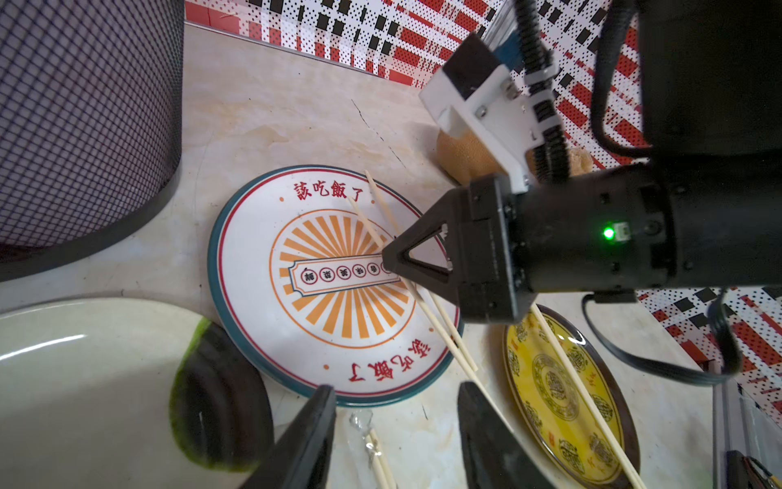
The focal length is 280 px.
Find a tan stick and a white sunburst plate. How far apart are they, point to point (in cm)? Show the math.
Tan stick: pixel (625, 462), depth: about 21.9 cm
White sunburst plate: pixel (324, 318), depth: about 19.5 cm
Gap in the image plane: about 26.1 cm
Depth gap = 21.9 - 19.5 = 2.4 cm
Distance = sqrt(gap in the image plane^2 + depth gap^2) = sqrt(26.1^2 + 2.4^2) = 26.2 cm
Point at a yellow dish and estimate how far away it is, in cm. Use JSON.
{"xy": [555, 413], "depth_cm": 24.4}
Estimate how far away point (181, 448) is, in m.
0.128
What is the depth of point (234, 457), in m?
0.131
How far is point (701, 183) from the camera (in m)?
0.103
